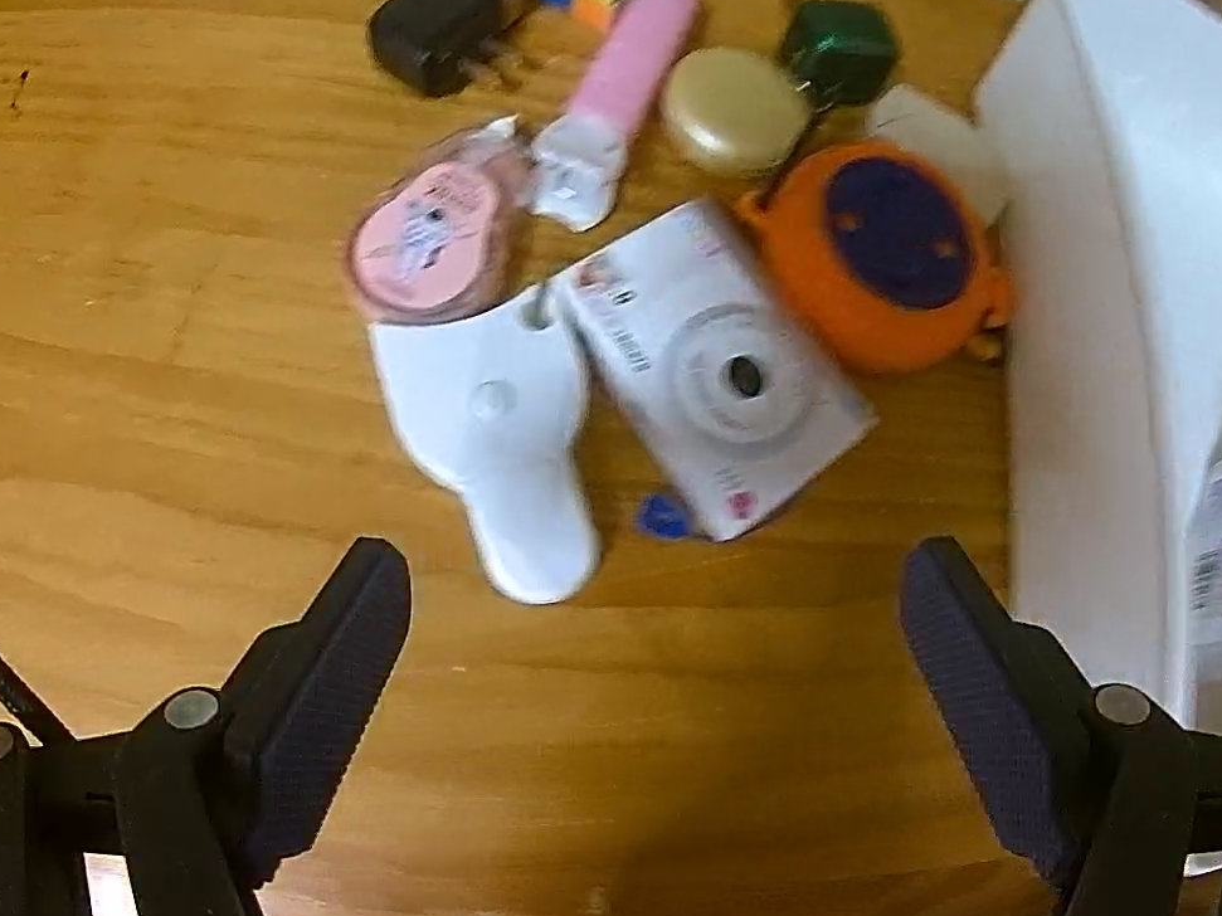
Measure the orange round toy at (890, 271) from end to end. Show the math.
Real span: about 7.5 cm
Endpoints: (818, 151), (943, 359)
Apparent span = sqrt((943 - 818)^2 + (359 - 151)^2) = 243 px
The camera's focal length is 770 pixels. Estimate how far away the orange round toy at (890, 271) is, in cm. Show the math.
Distance = focal length * real span / apparent span = 770 * 7.5 / 243 = 23.8 cm
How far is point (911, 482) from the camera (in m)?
0.237
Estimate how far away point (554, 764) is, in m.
0.187
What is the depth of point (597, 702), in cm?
19.6
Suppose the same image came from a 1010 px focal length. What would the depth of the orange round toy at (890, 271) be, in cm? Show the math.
Distance = focal length * real span / apparent span = 1010 * 7.5 / 243 = 31.2 cm
